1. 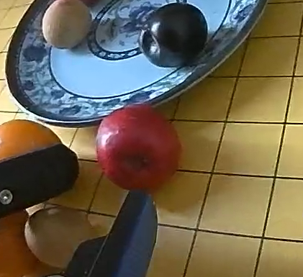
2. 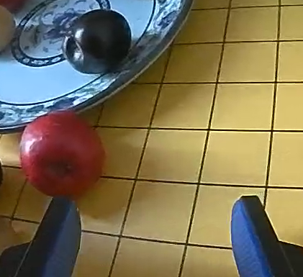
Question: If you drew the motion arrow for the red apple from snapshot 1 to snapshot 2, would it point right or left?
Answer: left

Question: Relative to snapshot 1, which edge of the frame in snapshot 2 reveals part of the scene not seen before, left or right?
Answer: right

